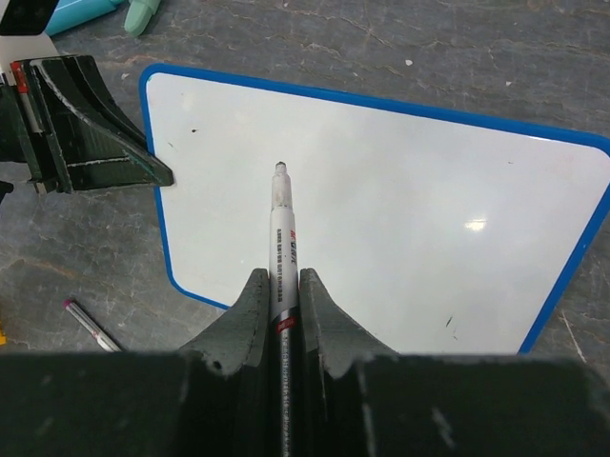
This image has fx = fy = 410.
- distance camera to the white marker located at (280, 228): 5.9 in
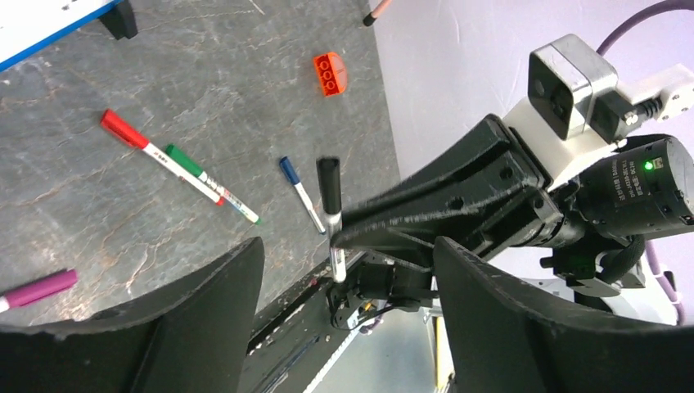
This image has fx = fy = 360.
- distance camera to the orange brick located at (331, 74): 22.3 in
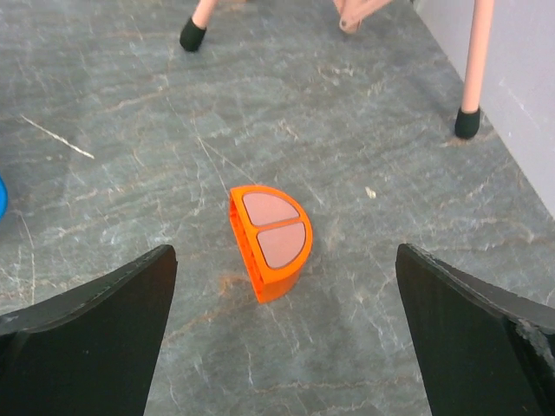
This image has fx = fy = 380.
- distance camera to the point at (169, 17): 14.9 in
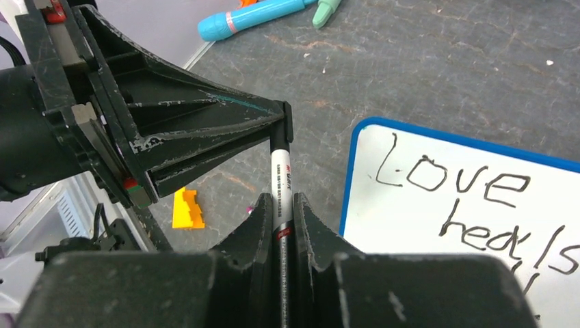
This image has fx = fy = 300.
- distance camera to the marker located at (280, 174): 5.7 in
